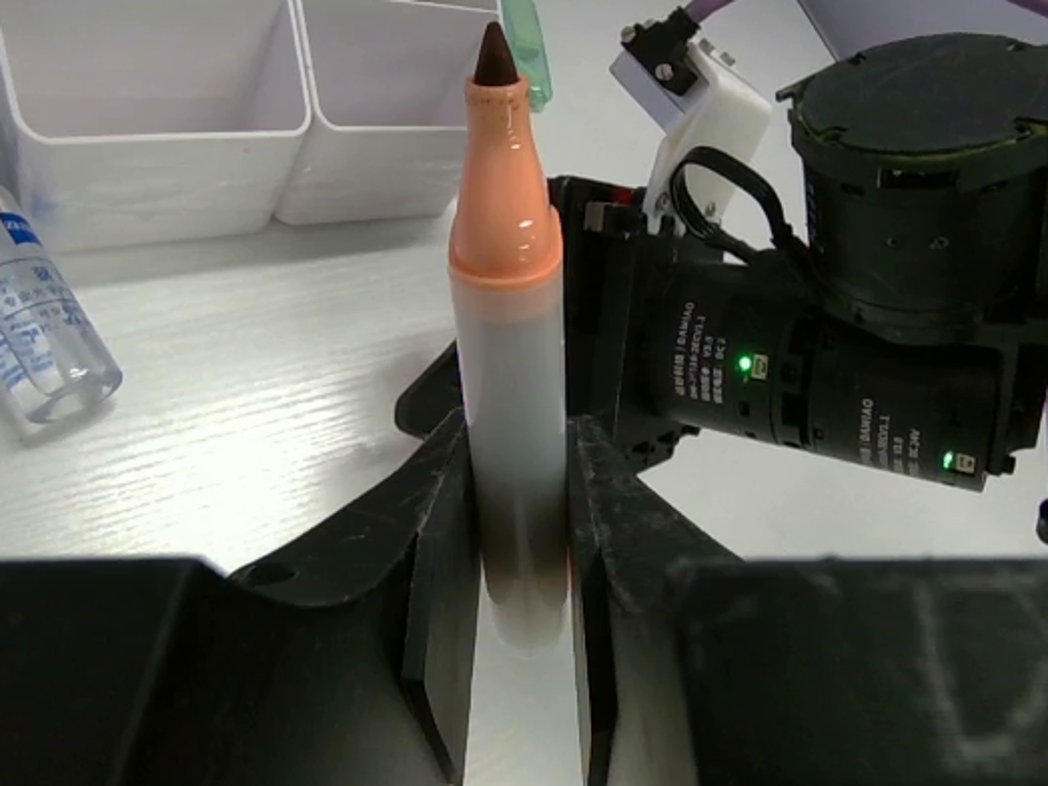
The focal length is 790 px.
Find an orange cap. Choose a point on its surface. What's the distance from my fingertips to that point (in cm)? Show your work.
Where the fingertips would meet: pixel (526, 427), depth ≈ 14.9 cm
Orange cap: pixel (503, 241), depth ≈ 9.1 cm
Ahead = object depth − fingertip depth = 9.1 − 14.9 = -5.8 cm
Right of the fingertips ≈ 0.0 cm
Down from the fingertips ≈ -2.8 cm
Total distance = √(ahead² + right² + down²) = √((-5.8)² + 0.0² + (-2.8)²) = 6.4 cm
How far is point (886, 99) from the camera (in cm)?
17.5
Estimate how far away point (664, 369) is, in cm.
24.8
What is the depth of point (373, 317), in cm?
35.1
